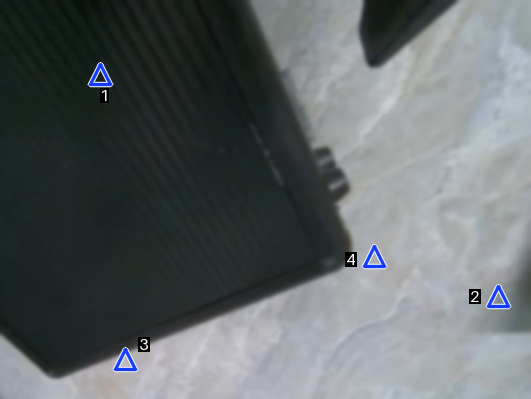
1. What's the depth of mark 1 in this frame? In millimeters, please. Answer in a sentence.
The camera is 140 mm from mark 1.
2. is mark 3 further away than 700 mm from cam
no
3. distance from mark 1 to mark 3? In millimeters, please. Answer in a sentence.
That's roughly 252 mm.
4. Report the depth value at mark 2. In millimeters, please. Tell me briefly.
Depth: 270 mm.
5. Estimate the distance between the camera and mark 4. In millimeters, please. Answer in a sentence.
It's about 252 mm away.
